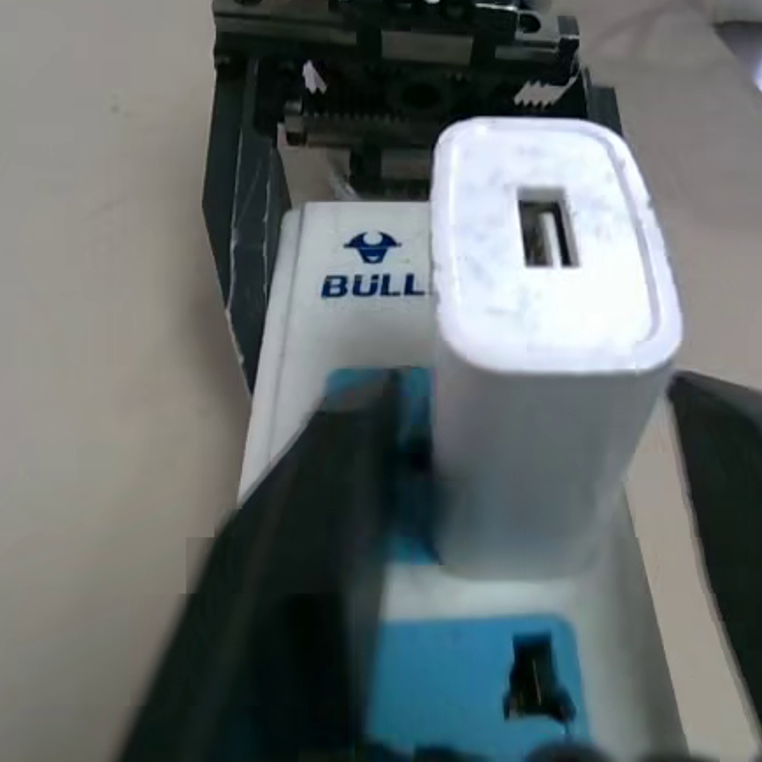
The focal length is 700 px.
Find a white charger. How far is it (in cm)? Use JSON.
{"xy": [553, 350], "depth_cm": 7.2}
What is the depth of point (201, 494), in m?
0.147
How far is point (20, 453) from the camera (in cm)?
15.2
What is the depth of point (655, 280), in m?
0.081
